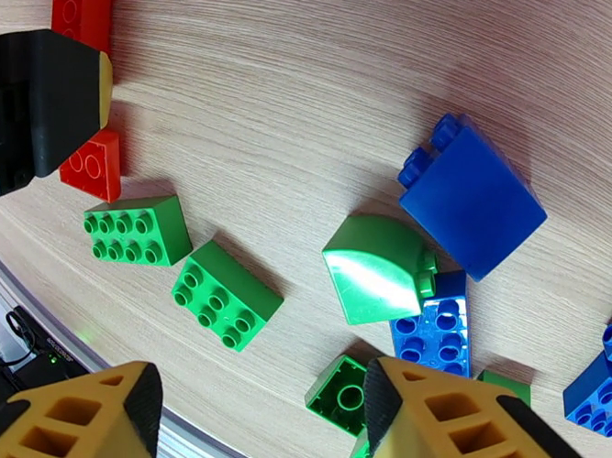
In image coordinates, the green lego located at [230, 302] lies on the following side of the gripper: left.
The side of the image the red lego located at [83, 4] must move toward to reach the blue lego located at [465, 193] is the right.
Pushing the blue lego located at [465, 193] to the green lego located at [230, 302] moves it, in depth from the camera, farther
